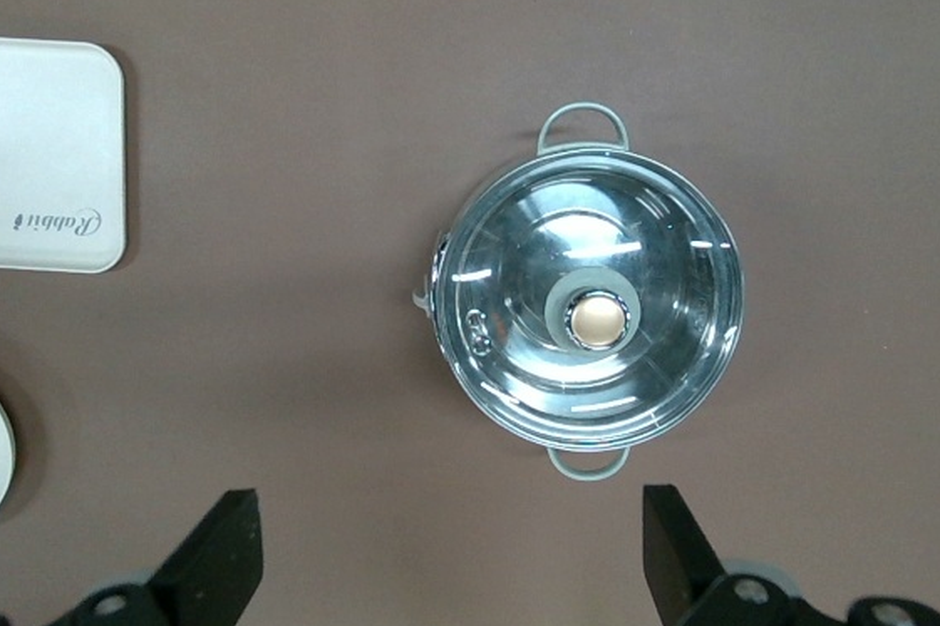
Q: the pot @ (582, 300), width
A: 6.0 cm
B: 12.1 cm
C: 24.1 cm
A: C
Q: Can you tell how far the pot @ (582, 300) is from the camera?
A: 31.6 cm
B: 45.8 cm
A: B
